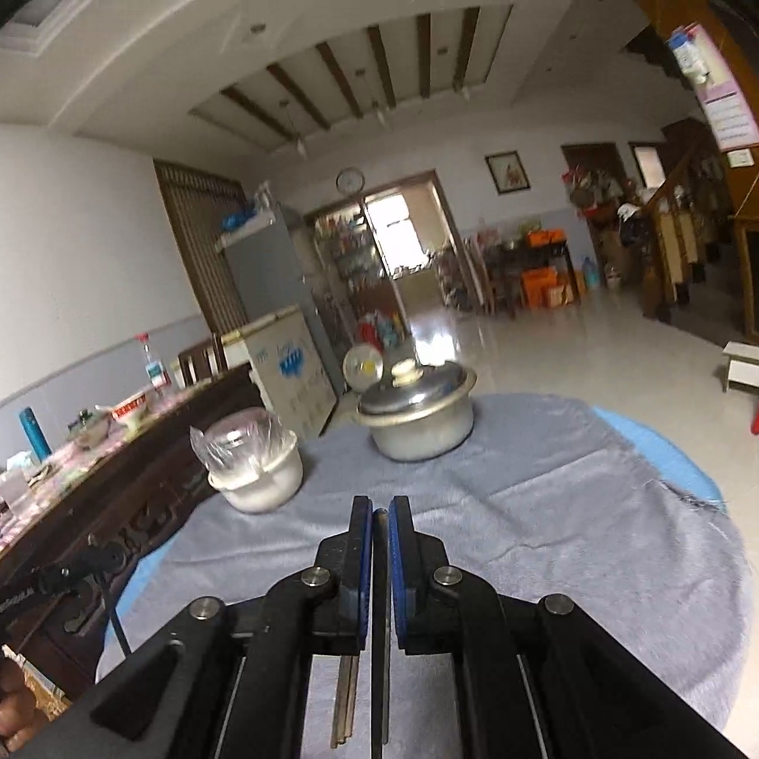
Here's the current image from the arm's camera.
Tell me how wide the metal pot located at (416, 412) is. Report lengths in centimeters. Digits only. 19.1
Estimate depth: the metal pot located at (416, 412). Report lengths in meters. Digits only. 0.528
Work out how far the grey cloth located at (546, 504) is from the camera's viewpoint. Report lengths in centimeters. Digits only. 38.3
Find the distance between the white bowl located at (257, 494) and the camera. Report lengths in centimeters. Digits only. 56.8
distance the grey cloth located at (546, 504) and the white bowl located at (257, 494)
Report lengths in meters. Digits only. 0.442
